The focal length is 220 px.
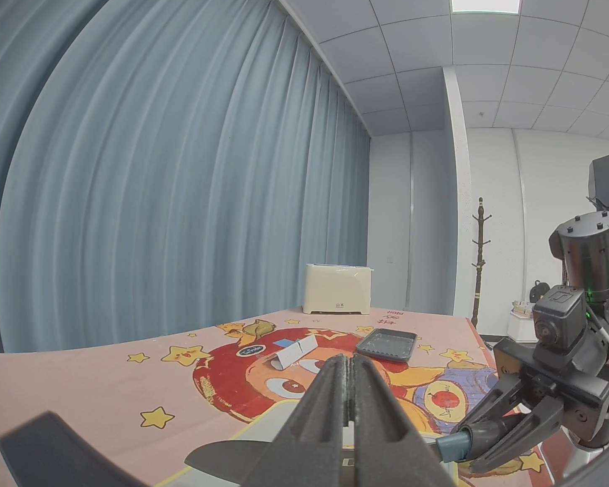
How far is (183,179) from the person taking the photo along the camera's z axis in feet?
2.91

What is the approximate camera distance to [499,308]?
1.85 meters

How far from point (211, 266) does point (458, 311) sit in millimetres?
1709

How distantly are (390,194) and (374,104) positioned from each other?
3.993 feet

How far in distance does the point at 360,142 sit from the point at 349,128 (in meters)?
0.38

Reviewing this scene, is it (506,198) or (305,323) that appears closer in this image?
(305,323)

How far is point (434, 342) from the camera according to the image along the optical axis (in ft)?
1.35

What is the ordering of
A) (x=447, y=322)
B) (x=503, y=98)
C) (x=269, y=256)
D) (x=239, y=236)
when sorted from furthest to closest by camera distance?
(x=503, y=98) → (x=269, y=256) → (x=239, y=236) → (x=447, y=322)

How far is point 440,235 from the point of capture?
242.4 centimetres

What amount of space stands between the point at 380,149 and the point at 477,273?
7.226 feet

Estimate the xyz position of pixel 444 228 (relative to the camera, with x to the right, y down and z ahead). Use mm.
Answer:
(1764, -195, 2394)

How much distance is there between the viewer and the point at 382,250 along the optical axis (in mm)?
2819

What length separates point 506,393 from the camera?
0.09m

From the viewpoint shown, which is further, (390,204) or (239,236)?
(390,204)

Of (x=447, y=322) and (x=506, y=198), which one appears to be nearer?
(x=447, y=322)

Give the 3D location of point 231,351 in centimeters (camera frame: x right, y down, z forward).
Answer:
(-13.8, 19.4, 36.7)

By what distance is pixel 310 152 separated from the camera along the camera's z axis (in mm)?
1670

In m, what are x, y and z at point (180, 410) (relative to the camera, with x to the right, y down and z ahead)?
(-0.145, 0.181, 0.189)

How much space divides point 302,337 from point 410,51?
7.966 feet

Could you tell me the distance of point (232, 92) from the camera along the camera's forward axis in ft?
3.34

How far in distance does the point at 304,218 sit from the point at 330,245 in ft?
1.62

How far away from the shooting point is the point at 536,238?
1687mm

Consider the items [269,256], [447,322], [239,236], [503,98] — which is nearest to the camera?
[447,322]
